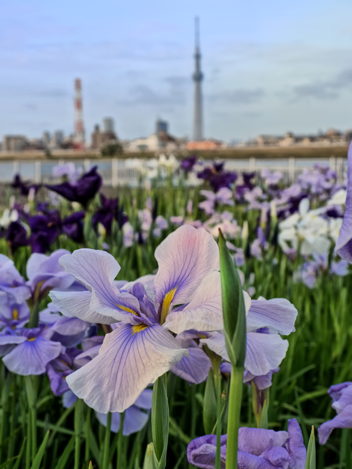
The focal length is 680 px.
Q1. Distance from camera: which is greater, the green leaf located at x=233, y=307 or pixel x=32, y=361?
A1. Pixel x=32, y=361 is more distant.

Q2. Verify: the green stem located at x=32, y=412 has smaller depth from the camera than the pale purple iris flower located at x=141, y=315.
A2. no

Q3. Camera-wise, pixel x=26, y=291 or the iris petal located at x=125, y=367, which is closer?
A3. The iris petal located at x=125, y=367, by the look of it.

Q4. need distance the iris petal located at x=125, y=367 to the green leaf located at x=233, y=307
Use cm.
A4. That's roughly 9.2 cm.

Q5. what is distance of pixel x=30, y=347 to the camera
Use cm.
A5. Around 60.5 cm.

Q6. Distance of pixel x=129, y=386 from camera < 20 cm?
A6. no

